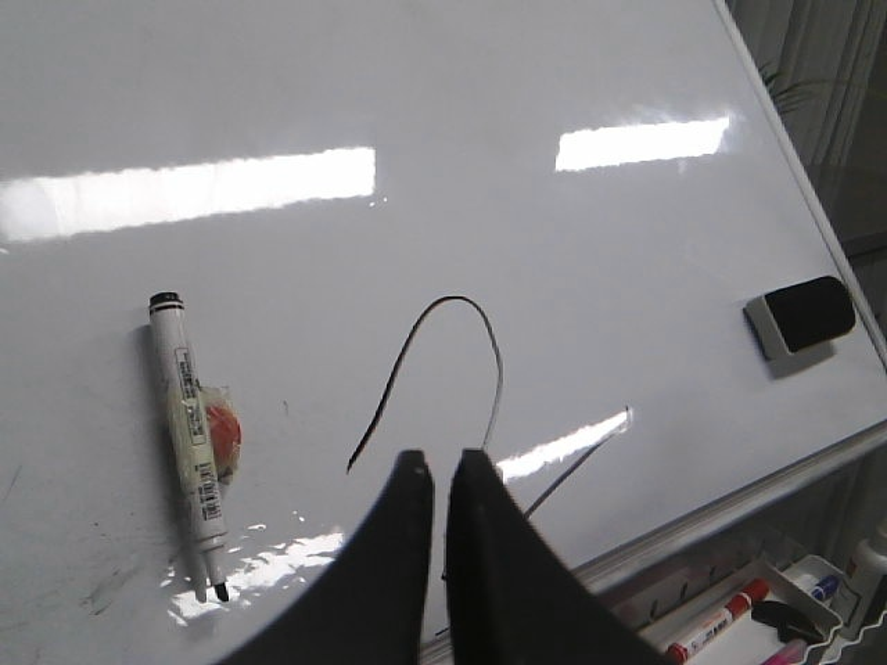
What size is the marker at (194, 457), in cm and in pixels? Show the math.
Physical size ≈ 13.8 cm
Opposite edges: (162, 292), (223, 601)
Apparent size = sqrt((223 - 162)^2 + (601 - 292)^2) = 315 px
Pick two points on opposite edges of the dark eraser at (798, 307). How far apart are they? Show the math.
Physical size ≈ 5.2 cm
Opposite edges: (790, 285), (813, 345)
Apparent size = sqrt((813 - 790)^2 + (345 - 285)^2) = 64 px
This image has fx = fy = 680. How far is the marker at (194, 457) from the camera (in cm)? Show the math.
Depth = focal length * physical size / apparent size = 680 * 13.8 / 315 = 29.8 cm
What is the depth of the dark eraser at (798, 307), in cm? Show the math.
Depth = focal length * physical size / apparent size = 680 * 5.2 / 64 = 55.2 cm
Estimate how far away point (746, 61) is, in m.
0.713
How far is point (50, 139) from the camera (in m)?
0.321
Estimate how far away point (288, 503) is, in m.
0.330
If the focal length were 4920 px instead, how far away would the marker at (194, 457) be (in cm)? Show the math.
Depth = focal length * physical size / apparent size = 4920 * 13.8 / 315 = 215.5 cm
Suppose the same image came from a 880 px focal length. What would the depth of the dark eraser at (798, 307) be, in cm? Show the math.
Depth = focal length * physical size / apparent size = 880 * 5.2 / 64 = 71.5 cm
